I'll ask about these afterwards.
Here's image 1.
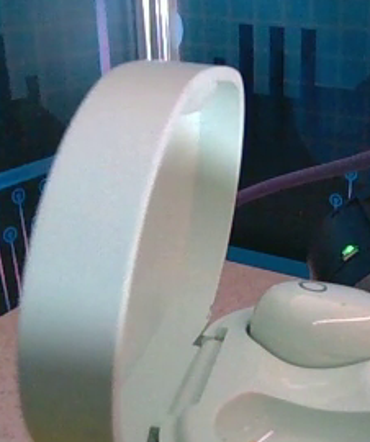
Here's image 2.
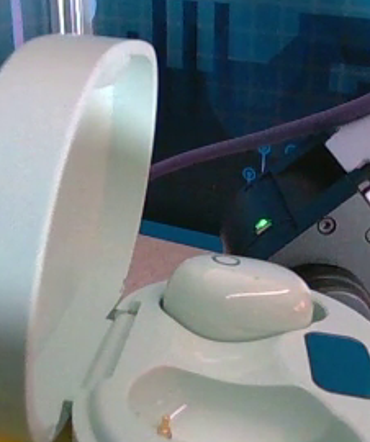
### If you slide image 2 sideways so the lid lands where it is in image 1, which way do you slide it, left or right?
right

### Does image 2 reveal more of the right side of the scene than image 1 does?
yes

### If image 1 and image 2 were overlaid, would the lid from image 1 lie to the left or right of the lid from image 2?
right

